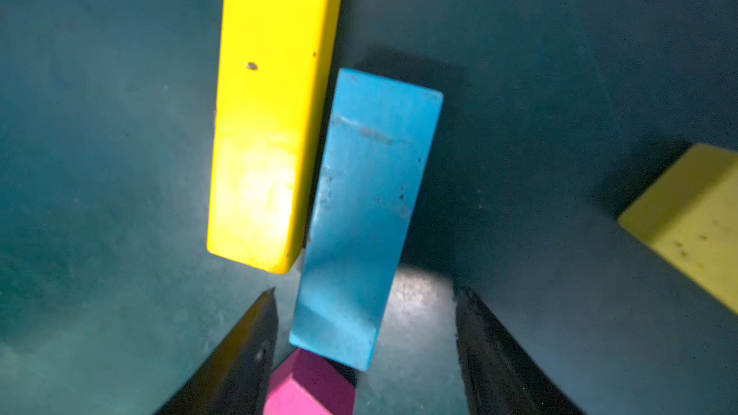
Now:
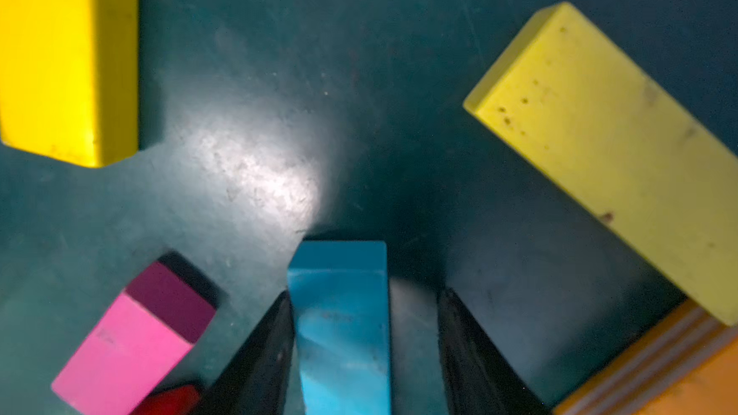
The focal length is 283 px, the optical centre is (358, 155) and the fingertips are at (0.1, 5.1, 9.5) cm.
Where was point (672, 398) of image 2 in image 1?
out of view
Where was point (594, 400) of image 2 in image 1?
out of view
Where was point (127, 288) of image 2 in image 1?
[295, 375]
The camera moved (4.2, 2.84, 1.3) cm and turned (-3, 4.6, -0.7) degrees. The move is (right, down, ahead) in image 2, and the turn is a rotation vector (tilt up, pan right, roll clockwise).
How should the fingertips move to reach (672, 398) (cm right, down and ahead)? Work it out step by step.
In image 1: out of view, so can't triangulate
Depth by eye: about 8.1 cm
Right of the camera: about 9.0 cm
Down from the camera: about 6.5 cm
From the fingertips = (right, down, depth) - fingertips = (9.0, 6.5, 8.1) - (0.1, 5.1, 9.5) = (8.9, 1.4, -1.4) cm
Between the fingers? no
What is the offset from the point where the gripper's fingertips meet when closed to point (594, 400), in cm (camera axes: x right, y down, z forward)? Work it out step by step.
In image 1: out of view, so can't triangulate
Depth by eye: about 9.4 cm
Right of the camera: about 7.8 cm
Down from the camera: about 7.6 cm
From the fingertips = (right, down, depth) - fingertips = (7.8, 7.6, 9.4) - (0.1, 5.1, 9.5) = (7.7, 2.5, -0.1) cm
Between the fingers? no
